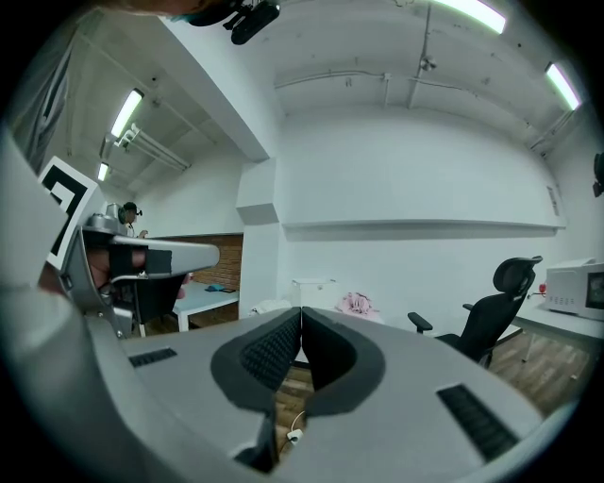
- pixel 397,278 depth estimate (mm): 1101
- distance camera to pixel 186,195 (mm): 1937
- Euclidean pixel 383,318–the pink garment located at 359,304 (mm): 292
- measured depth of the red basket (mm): Not in this picture
